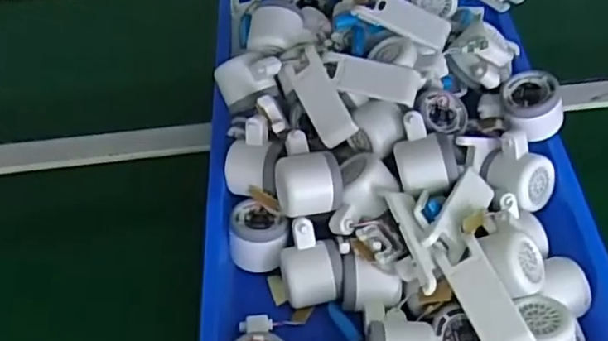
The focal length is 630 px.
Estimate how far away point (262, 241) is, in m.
0.598
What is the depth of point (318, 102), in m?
0.640
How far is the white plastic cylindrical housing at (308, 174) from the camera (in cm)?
61.6
